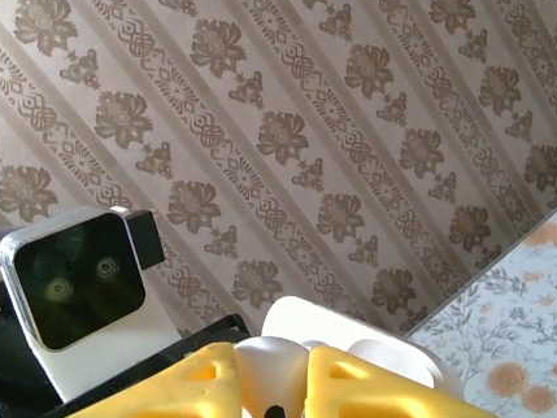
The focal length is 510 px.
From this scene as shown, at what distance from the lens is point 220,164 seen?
631 mm

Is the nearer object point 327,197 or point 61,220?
point 61,220

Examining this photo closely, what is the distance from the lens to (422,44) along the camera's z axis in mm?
657

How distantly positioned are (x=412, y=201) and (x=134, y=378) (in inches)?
22.59

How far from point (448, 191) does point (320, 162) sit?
0.636ft

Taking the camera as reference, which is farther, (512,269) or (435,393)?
(512,269)

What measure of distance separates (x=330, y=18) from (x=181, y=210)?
0.304 m

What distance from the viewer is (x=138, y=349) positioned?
19.9 cm

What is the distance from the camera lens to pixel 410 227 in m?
0.711

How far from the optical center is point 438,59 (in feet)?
2.188

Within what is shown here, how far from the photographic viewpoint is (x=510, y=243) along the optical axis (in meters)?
0.754

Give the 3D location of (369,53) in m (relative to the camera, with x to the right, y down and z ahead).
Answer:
(0.117, -0.200, 0.644)

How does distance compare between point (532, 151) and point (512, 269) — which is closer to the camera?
point (512, 269)

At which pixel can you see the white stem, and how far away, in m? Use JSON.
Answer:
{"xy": [282, 416], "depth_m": 0.095}

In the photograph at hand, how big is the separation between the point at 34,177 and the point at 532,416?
57.5 centimetres

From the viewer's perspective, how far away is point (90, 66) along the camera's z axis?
57.1cm

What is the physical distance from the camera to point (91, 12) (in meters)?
0.558

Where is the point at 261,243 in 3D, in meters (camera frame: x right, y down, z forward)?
(-0.022, 0.044, 0.667)
